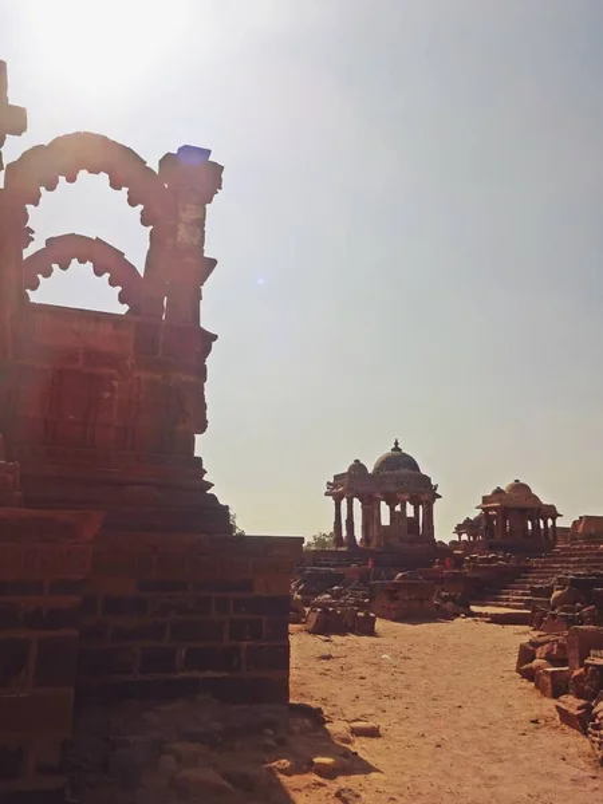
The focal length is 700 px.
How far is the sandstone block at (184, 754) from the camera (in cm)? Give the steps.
Edges: (164, 752), (208, 752)
Physical span: about 30.8 cm
Span in pixels = 208 - 164 = 44 px
Depth = focal length * physical span / span in pixels = 700 * 30.8 / 44 = 490.0 cm
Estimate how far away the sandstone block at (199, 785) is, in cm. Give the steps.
Edges: (173, 786), (232, 786)
Physical span: about 38.3 cm
Span in pixels = 232 - 173 = 59 px
Depth = focal length * physical span / span in pixels = 700 * 38.3 / 59 = 454.4 cm
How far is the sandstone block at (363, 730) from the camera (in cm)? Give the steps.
Edges: (349, 729), (380, 730)
Physical span: about 29.2 cm
Span in pixels = sqrt((380 - 349)^2 + (730 - 729)^2) = 31 px
Depth = focal length * physical span / span in pixels = 700 * 29.2 / 31 = 659.4 cm
